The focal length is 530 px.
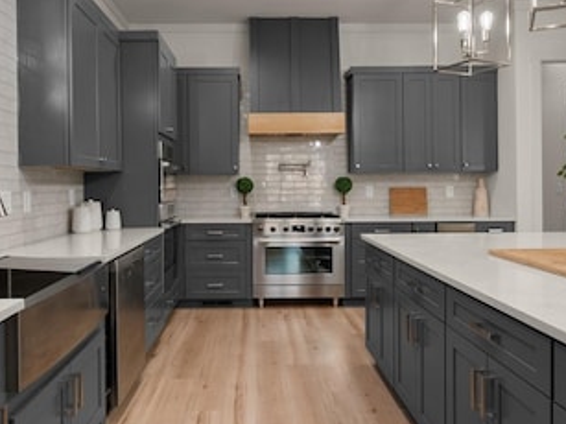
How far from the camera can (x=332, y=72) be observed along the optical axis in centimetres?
528

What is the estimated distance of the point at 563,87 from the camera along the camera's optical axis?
6.37 m

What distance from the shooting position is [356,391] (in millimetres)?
3140

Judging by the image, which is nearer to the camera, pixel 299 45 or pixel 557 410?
pixel 557 410

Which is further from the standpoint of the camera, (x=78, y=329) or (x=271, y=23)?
(x=271, y=23)

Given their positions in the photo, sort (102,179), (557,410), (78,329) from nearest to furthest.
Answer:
1. (557,410)
2. (78,329)
3. (102,179)

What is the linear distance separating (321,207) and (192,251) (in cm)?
150

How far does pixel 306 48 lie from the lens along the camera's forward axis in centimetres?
527

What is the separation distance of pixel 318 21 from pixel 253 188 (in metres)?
1.86

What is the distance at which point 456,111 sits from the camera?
17.9 ft

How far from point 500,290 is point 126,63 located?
3369 millimetres

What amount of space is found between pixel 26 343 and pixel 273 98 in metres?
4.04

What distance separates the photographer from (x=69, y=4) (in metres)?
2.92

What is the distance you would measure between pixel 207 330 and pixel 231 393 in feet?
4.43

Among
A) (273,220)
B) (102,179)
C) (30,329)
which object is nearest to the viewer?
(30,329)

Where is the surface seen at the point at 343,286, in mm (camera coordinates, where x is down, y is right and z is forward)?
(719, 585, 5215)

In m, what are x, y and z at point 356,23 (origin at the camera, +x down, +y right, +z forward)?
(-2.05, 0.79, 5.61)

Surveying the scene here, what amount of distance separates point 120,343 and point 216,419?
0.63 meters

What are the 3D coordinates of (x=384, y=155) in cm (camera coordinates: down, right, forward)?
(-60, 104, 548)

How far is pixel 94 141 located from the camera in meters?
3.37

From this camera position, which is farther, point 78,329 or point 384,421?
point 384,421

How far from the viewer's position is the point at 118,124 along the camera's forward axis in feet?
13.2

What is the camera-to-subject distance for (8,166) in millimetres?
2814
